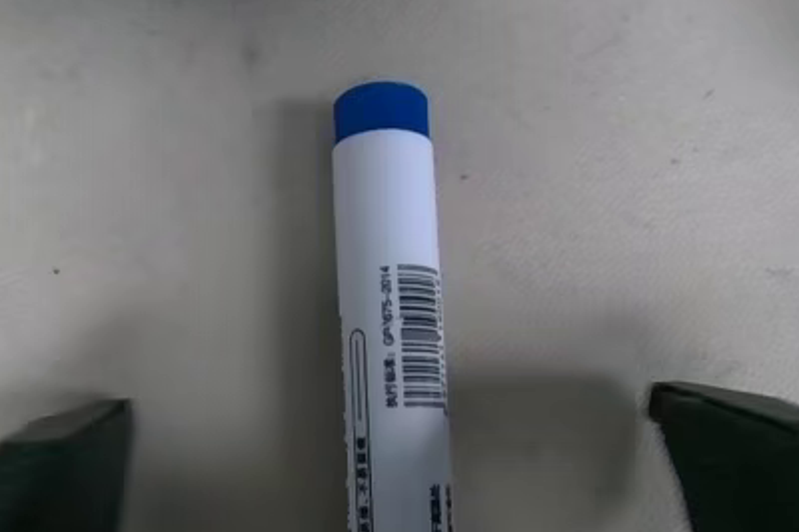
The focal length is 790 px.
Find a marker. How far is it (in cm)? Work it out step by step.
Position in the image: (392, 431)
Endpoints: (347, 439), (448, 435)
Apparent span = √((448 - 347)² + (439 - 435)²) = 101 px
Physical span ≈ 1.3 cm
Depth = focal length · physical span / apparent span = 790 · 1.3 / 101 = 10.2 cm
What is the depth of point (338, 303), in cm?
11.4
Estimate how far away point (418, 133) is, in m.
0.111
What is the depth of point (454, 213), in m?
0.118
